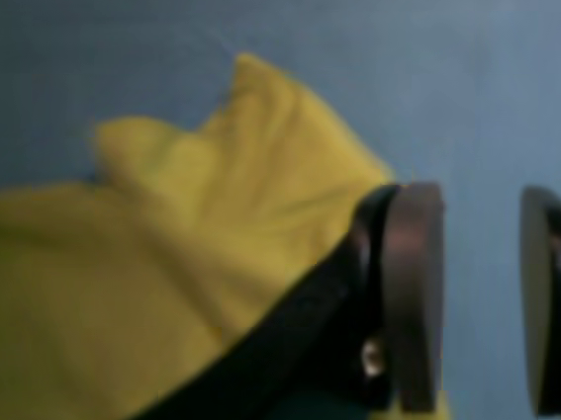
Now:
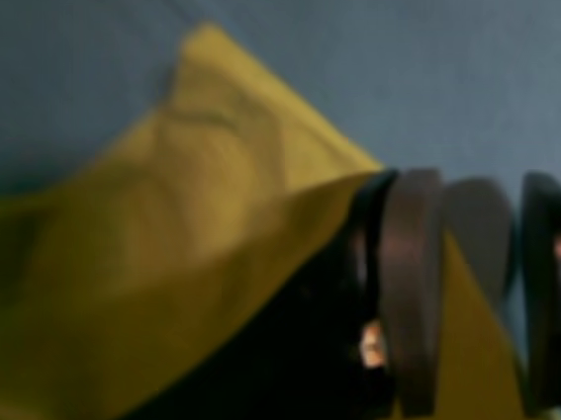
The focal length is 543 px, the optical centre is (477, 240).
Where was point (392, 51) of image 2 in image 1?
[327, 61]
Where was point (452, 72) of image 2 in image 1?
[352, 64]
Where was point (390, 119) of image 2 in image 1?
[327, 86]
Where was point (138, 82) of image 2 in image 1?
[218, 93]
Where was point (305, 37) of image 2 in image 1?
[291, 62]
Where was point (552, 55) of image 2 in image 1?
[393, 50]
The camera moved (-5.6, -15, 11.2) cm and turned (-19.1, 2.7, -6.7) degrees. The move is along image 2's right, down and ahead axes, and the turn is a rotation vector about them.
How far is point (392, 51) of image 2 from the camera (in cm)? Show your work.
In image 1: (327, 61)
Lens distortion: small
Without the rotation = (327, 61) rotated by (19.1, -2.7, 6.7) degrees = (304, -203)
Parallax in y = -203 - 51 = -254 px
Pixels from centre = -203 - 240 = -443 px
Depth = (focal length × move down - pixels from centre × move ahead) / parallax = (543 × (-15) - (-443) × 11.2) / (-254) = (-8145 - (-4961.6)) / (-254) = -3183.4 / (-254) = 12.5 cm
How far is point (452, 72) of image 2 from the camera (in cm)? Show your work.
In image 1: (352, 64)
Lens distortion: small
Without the rotation = (352, 64) rotated by (19.1, -2.7, 6.7) degrees = (335, -193)
Parallax in y = -193 - 72 = -265 px
Pixels from centre = -193 - 240 = -433 px
Depth = (focal length × move down - pixels from centre × move ahead) / parallax = (543 × (-15) - (-433) × 11.2) / (-265) = (-8145 - (-4849.6)) / (-265) = -3295.4 / (-265) = 12.4 cm
